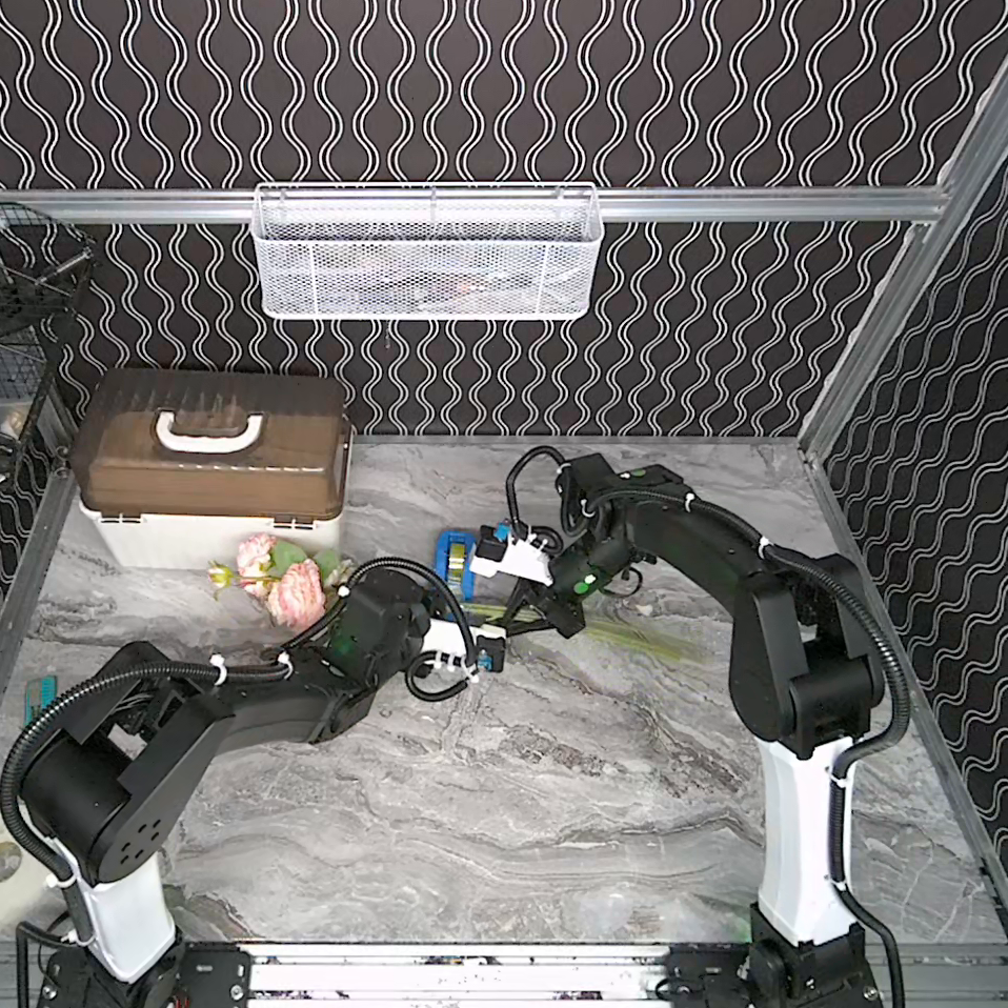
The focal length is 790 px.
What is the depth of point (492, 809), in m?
0.872
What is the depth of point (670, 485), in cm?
75.3
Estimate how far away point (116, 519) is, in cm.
96.1
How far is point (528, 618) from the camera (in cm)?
91.0
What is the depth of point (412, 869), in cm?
83.5
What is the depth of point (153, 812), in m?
0.479
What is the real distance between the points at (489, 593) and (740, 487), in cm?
42.9
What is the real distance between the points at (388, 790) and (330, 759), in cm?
7.6
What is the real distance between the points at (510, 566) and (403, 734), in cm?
24.1
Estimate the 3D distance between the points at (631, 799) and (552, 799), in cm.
8.9
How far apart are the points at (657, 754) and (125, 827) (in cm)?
64.8
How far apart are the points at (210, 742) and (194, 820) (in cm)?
42.9
